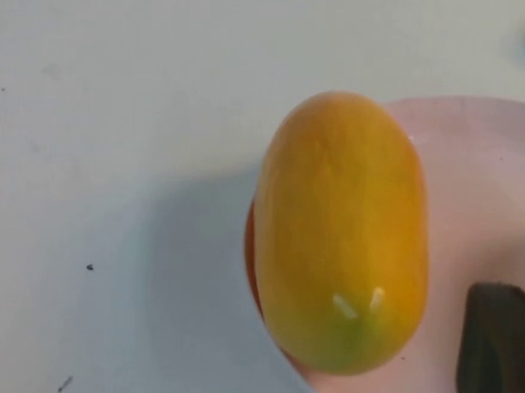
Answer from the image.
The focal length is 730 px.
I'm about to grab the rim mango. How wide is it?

5.0 cm

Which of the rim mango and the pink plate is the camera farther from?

the pink plate

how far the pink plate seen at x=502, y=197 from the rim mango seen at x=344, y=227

13.4 cm

